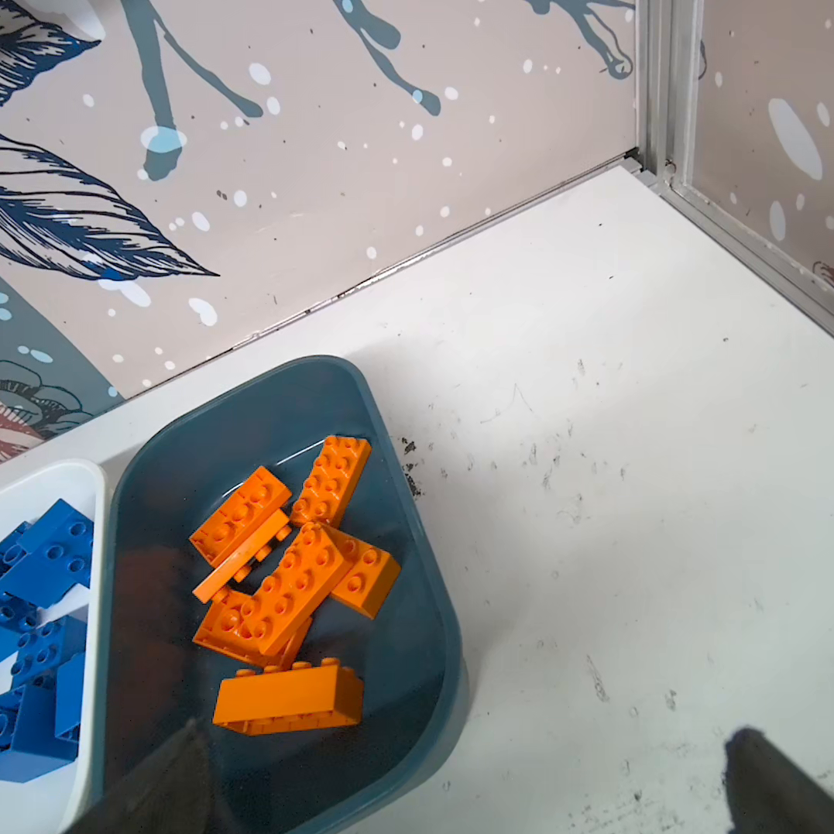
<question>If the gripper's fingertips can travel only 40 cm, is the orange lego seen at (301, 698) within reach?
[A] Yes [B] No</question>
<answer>A</answer>
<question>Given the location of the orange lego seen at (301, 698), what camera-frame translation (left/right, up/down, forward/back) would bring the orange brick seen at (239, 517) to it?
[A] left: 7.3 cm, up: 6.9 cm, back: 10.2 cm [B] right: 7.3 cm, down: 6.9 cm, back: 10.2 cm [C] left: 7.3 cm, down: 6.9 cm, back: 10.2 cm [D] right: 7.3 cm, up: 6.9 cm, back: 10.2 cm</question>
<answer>B</answer>
